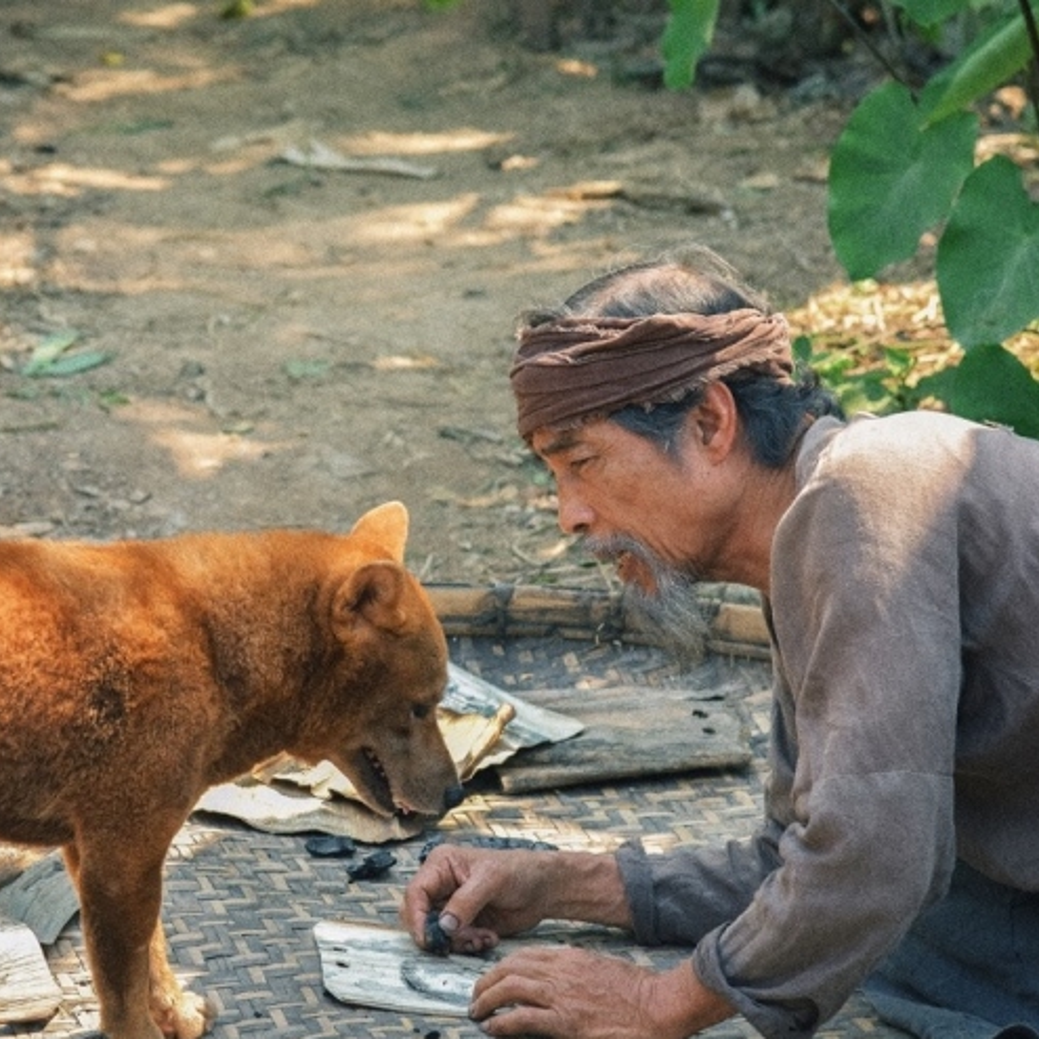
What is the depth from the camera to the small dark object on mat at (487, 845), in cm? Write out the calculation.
Edge pixels: (417, 857), (557, 845)
Actual size across the line of sight ≈ 32.6 cm
Apparent size = √((557 - 417)² + (857 - 845)²) = 141 px
Focal length ≈ 2140 px
Distance from the camera = focal length · actual size / apparent size = 2140 · 32.6 / 141 = 494.8 cm
